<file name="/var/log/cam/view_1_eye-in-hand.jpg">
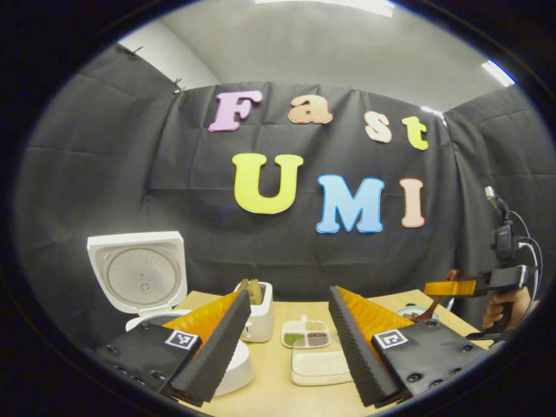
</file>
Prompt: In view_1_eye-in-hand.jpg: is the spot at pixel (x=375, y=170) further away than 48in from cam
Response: Nope

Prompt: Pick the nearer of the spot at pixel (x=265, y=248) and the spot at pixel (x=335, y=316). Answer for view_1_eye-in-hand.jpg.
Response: spot at pixel (x=335, y=316)

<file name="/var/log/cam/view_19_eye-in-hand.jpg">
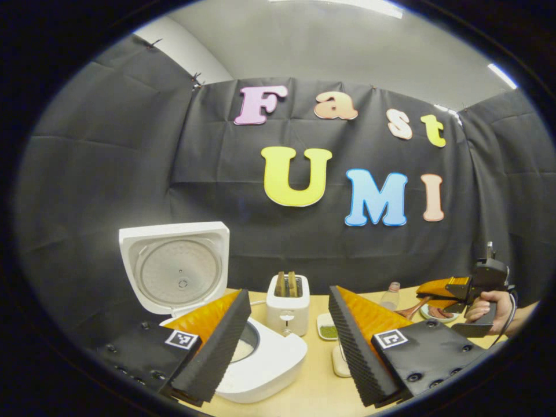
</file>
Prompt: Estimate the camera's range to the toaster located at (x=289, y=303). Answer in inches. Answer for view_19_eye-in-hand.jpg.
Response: 19.0

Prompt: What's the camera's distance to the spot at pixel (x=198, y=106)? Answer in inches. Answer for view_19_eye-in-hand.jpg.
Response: 36.5

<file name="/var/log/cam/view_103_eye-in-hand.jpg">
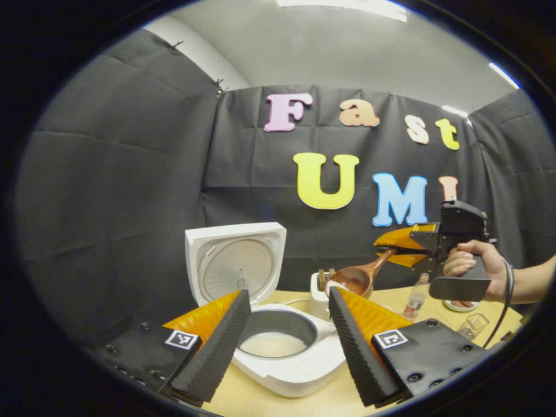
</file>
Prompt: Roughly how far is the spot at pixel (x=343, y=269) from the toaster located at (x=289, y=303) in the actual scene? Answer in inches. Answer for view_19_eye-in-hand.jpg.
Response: 20.5

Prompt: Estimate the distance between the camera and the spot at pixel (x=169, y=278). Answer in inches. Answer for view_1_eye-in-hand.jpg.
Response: 16.2

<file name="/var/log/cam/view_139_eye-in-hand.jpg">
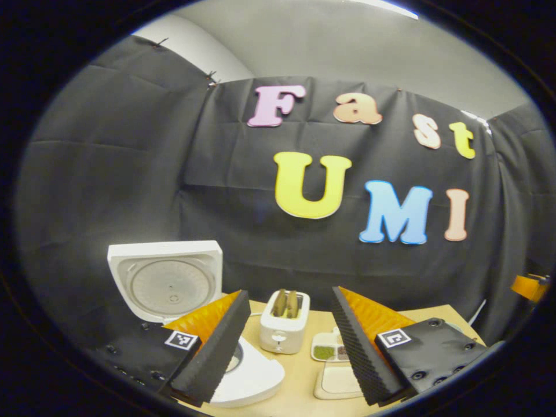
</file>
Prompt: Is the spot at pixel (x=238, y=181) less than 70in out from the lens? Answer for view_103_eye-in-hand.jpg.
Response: Yep

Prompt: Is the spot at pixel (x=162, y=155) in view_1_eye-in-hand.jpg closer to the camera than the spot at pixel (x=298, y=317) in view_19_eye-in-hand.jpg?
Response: Nope

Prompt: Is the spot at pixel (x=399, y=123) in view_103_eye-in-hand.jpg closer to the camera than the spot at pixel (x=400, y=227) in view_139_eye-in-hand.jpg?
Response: Nope

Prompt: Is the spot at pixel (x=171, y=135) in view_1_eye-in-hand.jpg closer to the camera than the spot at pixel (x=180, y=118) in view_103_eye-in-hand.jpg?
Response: Nope

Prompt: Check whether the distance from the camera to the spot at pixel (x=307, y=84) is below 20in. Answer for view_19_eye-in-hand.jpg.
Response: Nope

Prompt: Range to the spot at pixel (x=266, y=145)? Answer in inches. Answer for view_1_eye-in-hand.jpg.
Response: 36.2

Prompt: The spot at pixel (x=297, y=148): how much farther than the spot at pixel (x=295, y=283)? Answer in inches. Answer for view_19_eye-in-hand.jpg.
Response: 11.5

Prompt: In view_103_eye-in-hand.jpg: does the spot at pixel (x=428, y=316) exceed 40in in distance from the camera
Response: Nope

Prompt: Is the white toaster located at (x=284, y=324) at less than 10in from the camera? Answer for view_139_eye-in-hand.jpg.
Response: Nope

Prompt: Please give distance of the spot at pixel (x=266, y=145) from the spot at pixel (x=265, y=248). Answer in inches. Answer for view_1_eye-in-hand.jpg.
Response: 24.0

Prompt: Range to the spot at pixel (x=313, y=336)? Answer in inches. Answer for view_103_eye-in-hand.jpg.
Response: 13.1

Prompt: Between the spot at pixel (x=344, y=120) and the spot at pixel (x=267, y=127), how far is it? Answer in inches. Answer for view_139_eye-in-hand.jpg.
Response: 15.7

